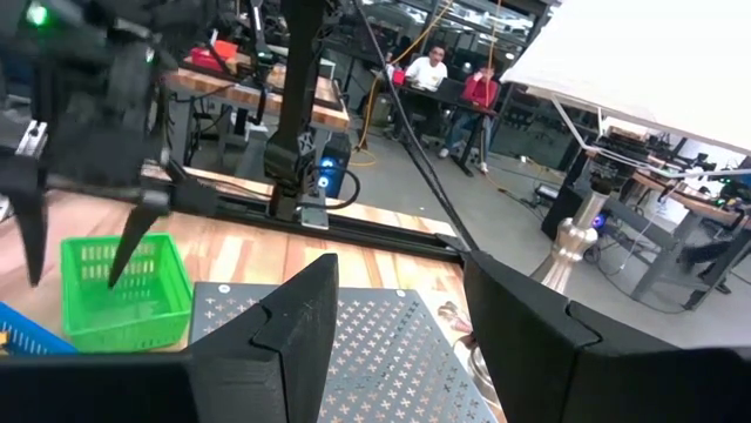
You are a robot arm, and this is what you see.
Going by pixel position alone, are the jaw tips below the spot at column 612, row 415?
no

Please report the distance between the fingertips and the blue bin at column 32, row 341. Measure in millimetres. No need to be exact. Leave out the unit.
370

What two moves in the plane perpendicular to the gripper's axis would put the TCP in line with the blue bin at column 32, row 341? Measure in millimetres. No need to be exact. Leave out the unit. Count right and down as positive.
-293, 158

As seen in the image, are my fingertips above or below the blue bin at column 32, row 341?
above

